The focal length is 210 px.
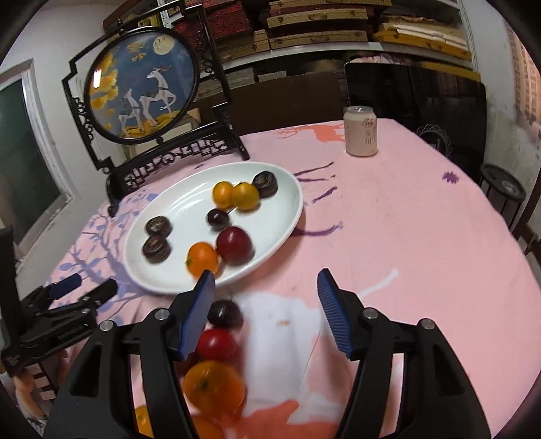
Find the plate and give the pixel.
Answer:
(287, 216)

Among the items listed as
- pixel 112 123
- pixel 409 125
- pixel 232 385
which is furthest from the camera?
pixel 409 125

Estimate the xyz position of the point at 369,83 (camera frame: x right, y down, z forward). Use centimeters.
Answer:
(50.5, -67.9, 77.8)

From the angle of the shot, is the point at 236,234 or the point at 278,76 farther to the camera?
the point at 278,76

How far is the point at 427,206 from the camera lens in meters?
0.214

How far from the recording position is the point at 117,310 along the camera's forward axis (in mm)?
199

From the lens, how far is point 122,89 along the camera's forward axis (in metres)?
0.328

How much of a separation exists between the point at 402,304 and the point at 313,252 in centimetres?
10.7

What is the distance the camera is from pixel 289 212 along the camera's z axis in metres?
0.248

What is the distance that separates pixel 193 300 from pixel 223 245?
0.113 m

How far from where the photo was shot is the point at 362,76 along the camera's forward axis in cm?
76.1

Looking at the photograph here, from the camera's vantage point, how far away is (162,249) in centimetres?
23.8

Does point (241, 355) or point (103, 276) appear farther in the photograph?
point (103, 276)

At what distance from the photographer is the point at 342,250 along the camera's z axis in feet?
0.673

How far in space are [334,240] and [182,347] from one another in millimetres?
189

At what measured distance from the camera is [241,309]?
18.1 cm

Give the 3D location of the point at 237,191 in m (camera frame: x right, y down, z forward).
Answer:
(-0.040, -0.037, 0.269)

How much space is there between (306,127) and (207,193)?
360 mm
